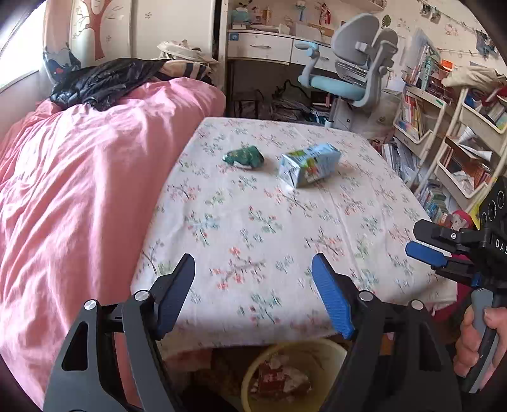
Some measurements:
**Question:** From the image, estimate how long the crumpled green wrapper at 244,156 really is. In millimeters, please. Roughly is fine. Don't use digits.
**Answer:** Seventy-one millimetres.

**Question:** Which has the lower depth value, the desk chair at 352,79 or the light blue drink carton at 309,164?
**Answer:** The light blue drink carton.

**Question:** Give the depth of the floral-clothed table at 285,228 relative to the camera. In millimeters, please. Roughly is fine. Don't use digits.
**Answer:** Two hundred forty-nine millimetres.

